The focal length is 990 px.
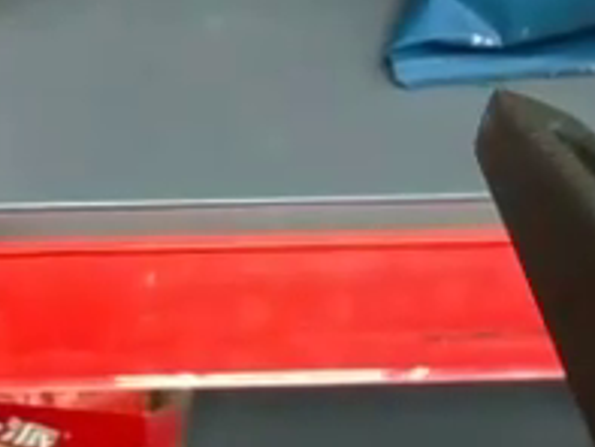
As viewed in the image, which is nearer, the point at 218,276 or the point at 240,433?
the point at 218,276

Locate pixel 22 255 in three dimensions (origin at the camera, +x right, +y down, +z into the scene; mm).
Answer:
(-66, 8, 234)

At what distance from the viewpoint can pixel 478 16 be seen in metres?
0.290

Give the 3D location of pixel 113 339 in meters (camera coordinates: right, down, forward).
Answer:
(-0.046, 0.029, 0.247)

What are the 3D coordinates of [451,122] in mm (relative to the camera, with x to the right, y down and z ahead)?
(39, -28, 284)

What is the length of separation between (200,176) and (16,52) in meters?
0.071

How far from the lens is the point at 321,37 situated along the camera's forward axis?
0.991ft

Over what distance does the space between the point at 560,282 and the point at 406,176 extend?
0.150 m

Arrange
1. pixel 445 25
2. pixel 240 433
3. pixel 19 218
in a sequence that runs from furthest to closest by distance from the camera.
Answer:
pixel 240 433, pixel 445 25, pixel 19 218

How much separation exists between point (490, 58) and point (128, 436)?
297 millimetres

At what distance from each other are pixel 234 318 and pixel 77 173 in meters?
0.053

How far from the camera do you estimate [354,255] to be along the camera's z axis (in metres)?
0.253

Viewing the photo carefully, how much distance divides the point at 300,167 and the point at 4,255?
79 mm

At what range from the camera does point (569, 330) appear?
4.55 inches

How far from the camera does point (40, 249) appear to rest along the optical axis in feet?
0.772

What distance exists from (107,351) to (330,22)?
0.125 metres

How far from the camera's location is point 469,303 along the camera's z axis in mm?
264

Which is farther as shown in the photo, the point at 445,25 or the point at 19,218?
the point at 445,25

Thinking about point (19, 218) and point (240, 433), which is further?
point (240, 433)

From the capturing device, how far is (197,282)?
0.809 feet

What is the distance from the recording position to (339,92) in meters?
0.286

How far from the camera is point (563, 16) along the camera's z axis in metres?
0.287

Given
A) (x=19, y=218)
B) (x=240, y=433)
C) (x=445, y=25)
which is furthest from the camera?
(x=240, y=433)
